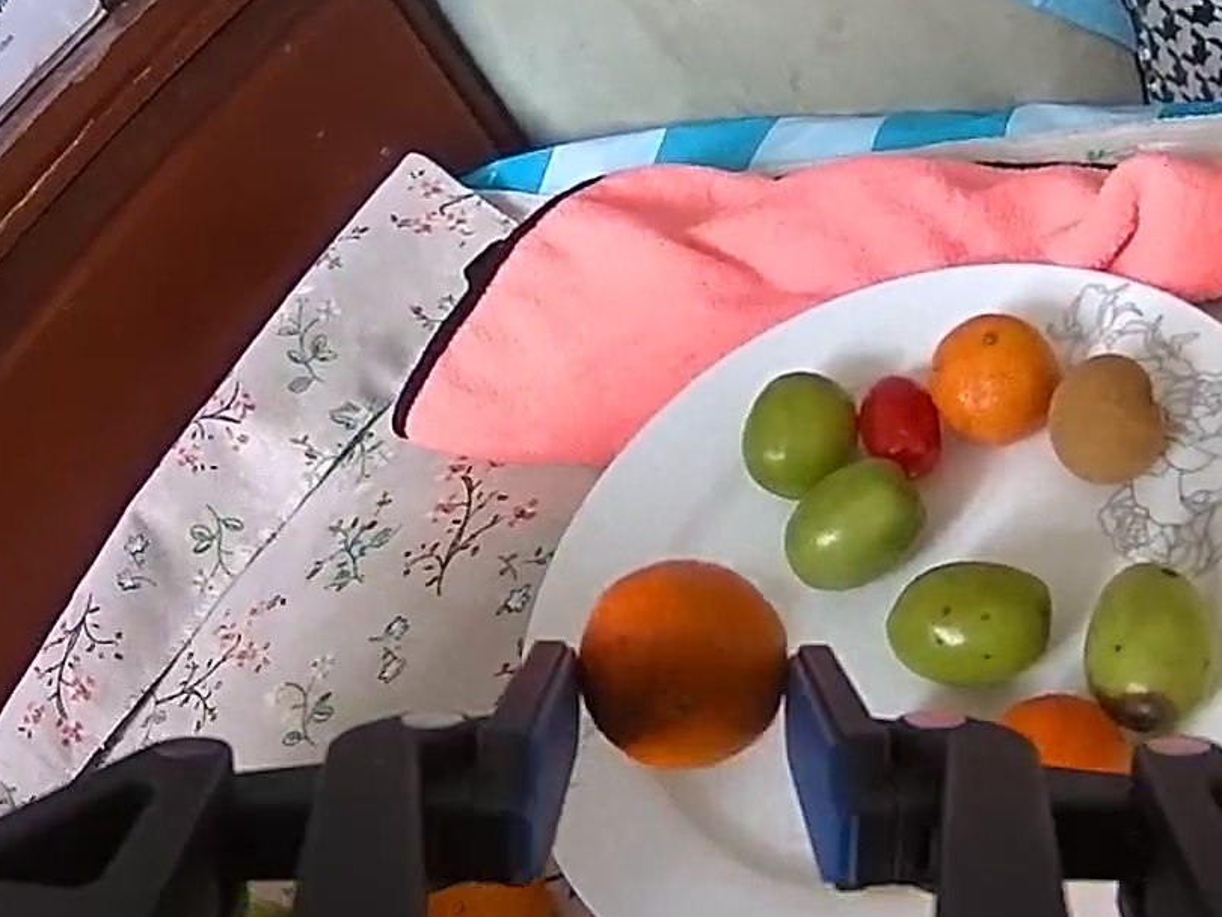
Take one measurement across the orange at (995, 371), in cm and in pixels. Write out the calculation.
True span ≈ 3.2 cm
Edge pixels: (970, 437), (1016, 316)
Span in the image = √((1016 - 970)² + (437 - 316)²) = 129 px
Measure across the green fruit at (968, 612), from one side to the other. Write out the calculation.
True span ≈ 2.7 cm
Edge pixels: (968, 561), (968, 686)
Span in the image = 686 - 561 = 125 px
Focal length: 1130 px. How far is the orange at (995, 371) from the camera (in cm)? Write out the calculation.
Distance from the camera = focal length × true span / span in the image = 1130 × 3.2 / 129 = 28.0 cm
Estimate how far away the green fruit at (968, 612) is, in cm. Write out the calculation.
Distance from the camera = focal length × true span / span in the image = 1130 × 2.7 / 125 = 24.4 cm
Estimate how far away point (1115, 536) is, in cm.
24.7
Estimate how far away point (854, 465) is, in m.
0.266
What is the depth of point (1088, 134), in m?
0.356
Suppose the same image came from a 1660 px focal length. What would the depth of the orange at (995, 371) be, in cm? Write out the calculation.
Distance from the camera = focal length × true span / span in the image = 1660 × 3.2 / 129 = 41.2 cm
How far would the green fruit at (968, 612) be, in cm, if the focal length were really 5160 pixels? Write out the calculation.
Distance from the camera = focal length × true span / span in the image = 5160 × 2.7 / 125 = 111.5 cm
